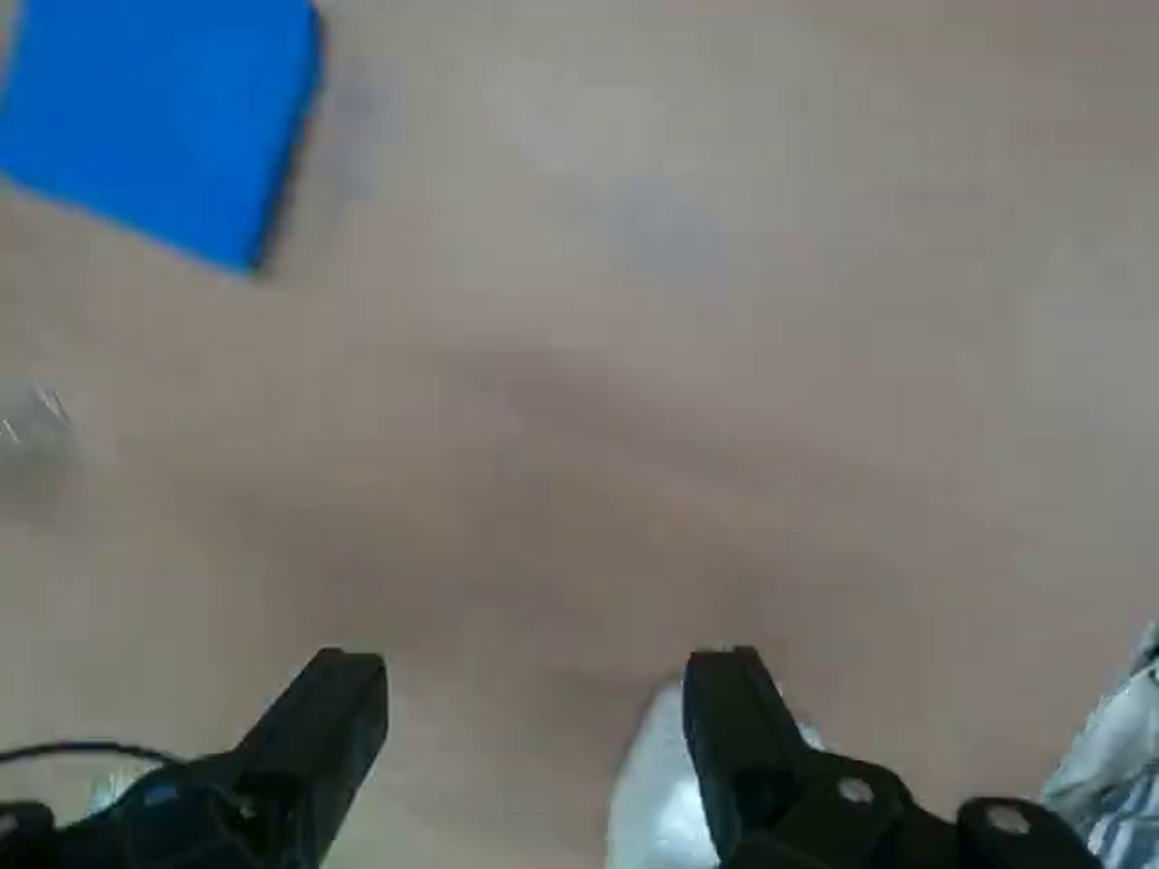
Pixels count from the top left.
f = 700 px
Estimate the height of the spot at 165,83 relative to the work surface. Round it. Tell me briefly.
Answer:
It's 2 cm up.
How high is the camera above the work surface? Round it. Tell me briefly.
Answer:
It's 51 cm up.
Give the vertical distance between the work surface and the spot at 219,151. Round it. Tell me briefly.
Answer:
Its height is 2 cm.
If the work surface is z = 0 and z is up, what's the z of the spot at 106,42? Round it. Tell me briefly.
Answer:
Its height is 2 cm.
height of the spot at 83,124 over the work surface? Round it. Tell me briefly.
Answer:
It's 2 cm up.
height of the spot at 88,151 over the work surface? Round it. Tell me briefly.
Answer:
Its height is 2 cm.
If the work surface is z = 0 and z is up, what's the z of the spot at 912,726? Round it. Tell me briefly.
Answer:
Its height is 0 cm.
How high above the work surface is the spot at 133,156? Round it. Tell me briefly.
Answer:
Its height is 2 cm.
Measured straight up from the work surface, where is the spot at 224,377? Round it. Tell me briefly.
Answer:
Its height is 0 cm.
